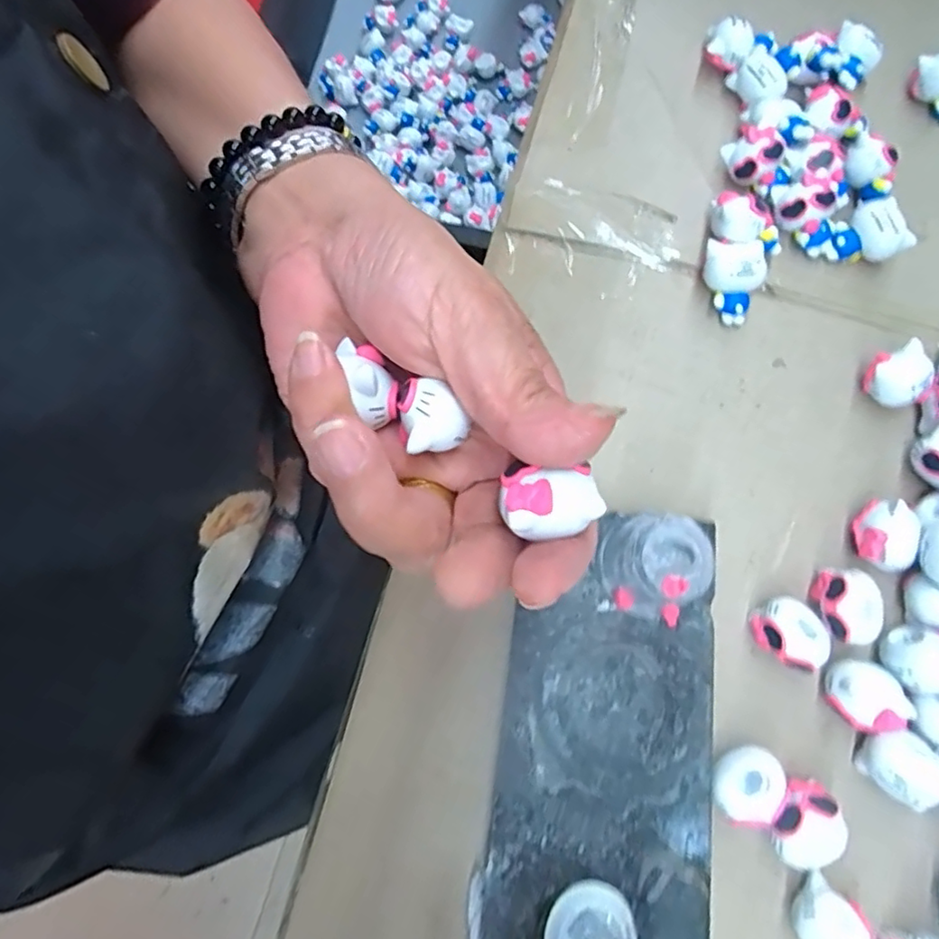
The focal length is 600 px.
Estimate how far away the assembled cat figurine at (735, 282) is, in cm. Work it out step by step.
Opposite edges: (734, 242), (734, 327)
Actual size ~ 3.7 cm
Size in the image = 327 - 242 = 85 px
Depth = focal length * actual size / size in the image = 600 * 3.7 / 85 = 26.1 cm
